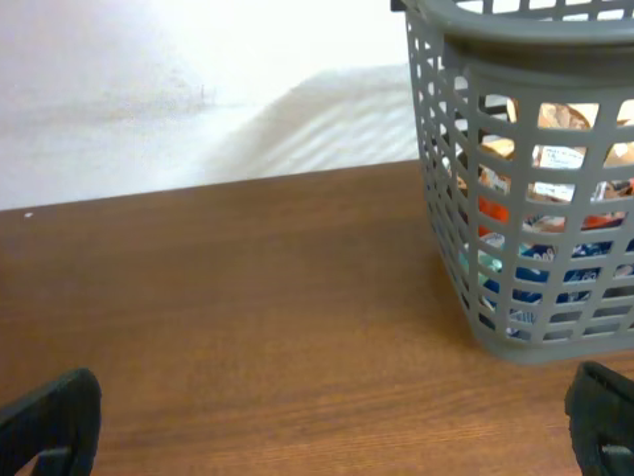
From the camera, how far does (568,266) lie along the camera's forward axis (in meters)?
0.25

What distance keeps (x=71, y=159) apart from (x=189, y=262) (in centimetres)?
27.2

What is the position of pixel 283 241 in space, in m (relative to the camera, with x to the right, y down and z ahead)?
(-0.040, 0.004, 0.533)

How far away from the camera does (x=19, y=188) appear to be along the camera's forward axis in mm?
672

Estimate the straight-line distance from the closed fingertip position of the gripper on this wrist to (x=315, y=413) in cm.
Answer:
27.4

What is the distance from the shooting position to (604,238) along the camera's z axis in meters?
0.23

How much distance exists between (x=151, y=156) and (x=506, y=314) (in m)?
0.54

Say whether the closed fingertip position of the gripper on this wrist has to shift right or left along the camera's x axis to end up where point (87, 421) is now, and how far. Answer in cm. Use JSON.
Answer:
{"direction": "left", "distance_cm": 4.9}

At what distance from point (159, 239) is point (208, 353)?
0.22m

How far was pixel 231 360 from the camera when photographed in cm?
40.2

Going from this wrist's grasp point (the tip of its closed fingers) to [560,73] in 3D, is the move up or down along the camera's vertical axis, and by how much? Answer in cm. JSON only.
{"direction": "up", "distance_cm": 10.3}

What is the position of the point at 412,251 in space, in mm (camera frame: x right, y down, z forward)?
(110, 16, 483)

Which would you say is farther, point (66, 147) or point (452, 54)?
point (66, 147)

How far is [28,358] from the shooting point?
44.1 cm

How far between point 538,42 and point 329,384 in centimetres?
29.8

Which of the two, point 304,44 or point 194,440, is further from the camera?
point 304,44

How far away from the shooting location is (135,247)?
1.864ft

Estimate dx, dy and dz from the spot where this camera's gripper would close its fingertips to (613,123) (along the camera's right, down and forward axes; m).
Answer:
(0.127, -0.086, 0.088)

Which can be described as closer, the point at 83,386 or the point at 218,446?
the point at 83,386

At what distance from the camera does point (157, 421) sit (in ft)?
1.20

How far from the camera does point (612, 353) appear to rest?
341 mm

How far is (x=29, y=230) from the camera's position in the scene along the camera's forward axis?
2.090 feet

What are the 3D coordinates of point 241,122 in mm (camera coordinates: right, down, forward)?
(-105, -162, 615)

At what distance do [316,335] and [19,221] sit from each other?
51.5cm

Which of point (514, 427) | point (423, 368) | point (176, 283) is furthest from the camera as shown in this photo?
point (176, 283)

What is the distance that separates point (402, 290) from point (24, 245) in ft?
1.68

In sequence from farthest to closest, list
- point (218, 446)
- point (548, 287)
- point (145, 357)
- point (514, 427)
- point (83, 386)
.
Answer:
point (145, 357) > point (218, 446) > point (514, 427) > point (548, 287) > point (83, 386)
